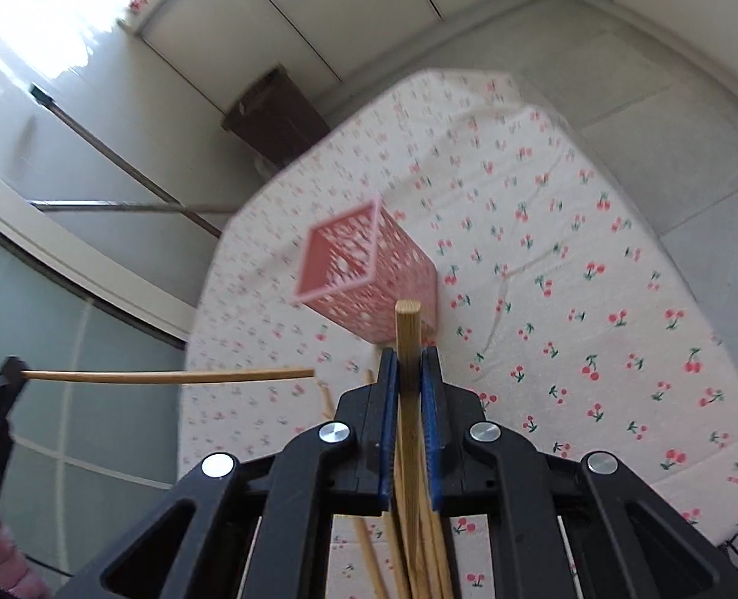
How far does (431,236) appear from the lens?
369mm

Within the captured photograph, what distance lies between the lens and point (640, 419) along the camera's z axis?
0.19 m

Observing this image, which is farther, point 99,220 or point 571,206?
point 99,220

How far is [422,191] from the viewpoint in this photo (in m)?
0.40

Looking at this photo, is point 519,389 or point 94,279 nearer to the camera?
point 519,389

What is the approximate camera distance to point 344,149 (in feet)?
1.74

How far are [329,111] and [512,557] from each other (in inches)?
55.00

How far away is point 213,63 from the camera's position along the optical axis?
1.00 meters

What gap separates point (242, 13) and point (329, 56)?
1.118 feet

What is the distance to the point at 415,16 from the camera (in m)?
0.95

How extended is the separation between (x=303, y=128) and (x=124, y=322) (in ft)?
2.49

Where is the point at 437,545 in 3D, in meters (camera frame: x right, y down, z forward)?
(0.045, 0.186, 0.235)

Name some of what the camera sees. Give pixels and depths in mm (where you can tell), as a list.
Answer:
- cherry-print tablecloth (599, 293): 244 mm
- light wooden chopstick (408, 329)
- pink perforated holder (365, 271)

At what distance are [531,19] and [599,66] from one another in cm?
39.8

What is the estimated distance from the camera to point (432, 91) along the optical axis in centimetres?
46.9

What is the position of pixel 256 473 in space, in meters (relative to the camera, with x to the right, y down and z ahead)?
(-0.025, 0.038, 0.074)

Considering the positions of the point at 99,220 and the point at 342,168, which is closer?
the point at 342,168

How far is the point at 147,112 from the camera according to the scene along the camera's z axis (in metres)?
0.85
